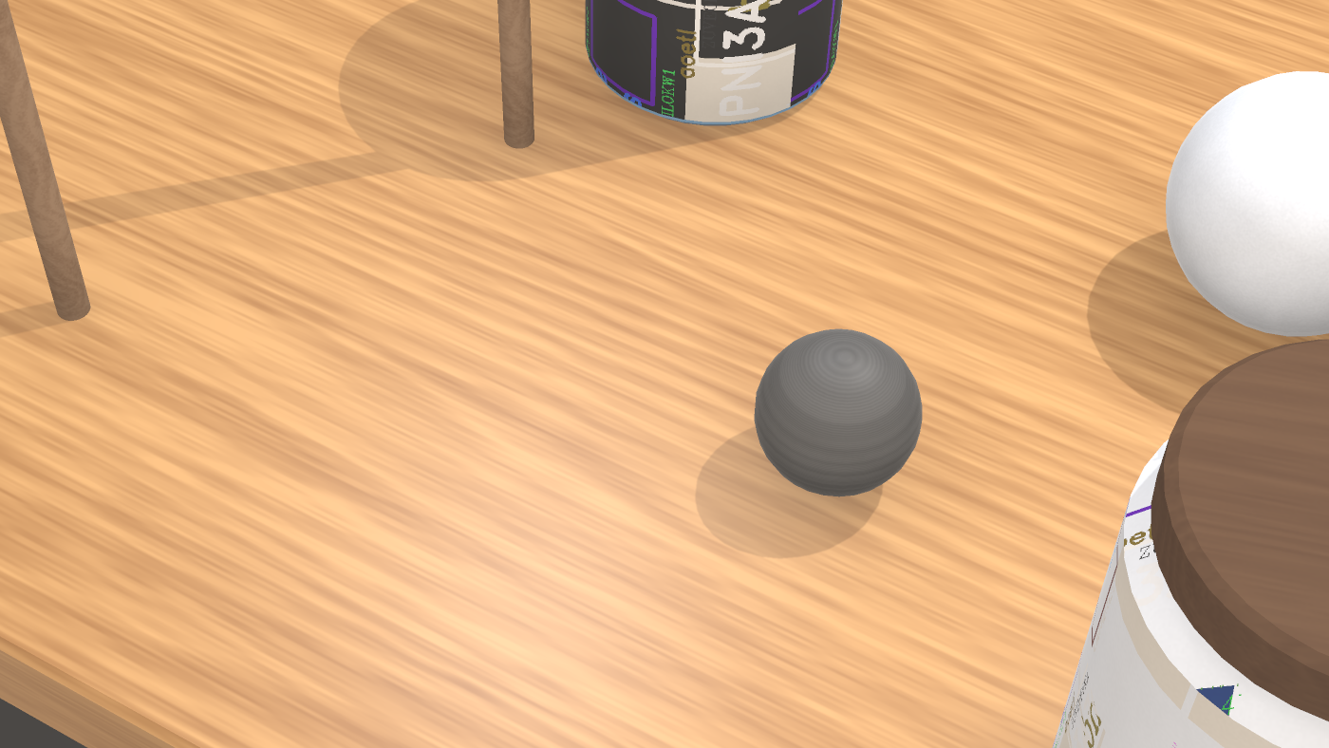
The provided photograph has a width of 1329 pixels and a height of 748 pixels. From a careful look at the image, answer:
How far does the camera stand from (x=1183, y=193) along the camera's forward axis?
0.512 metres

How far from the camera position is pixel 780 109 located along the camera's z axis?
0.583 metres

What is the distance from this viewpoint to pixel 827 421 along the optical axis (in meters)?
0.470

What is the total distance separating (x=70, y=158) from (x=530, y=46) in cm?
13.3

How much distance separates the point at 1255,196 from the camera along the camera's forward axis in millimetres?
494

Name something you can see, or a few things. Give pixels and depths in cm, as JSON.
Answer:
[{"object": "ball", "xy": [838, 412], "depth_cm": 47.0}]

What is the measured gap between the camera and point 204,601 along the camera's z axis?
47.4 centimetres

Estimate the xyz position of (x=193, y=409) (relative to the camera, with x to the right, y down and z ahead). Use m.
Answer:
(-0.117, 0.009, 0.512)

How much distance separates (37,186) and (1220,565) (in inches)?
11.86

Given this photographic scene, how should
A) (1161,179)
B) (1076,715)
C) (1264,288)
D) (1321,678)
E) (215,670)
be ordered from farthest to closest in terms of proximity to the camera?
1. (1161,179)
2. (1264,288)
3. (215,670)
4. (1076,715)
5. (1321,678)

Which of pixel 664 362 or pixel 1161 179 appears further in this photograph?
pixel 1161 179

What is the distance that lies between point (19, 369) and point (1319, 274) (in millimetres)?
322

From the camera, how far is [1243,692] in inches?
13.13

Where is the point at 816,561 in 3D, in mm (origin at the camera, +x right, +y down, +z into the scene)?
(36, 44, 485)

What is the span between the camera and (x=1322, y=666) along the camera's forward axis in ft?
1.046

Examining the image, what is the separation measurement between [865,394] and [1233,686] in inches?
5.95

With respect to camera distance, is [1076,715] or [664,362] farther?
[664,362]

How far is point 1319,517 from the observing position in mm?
336
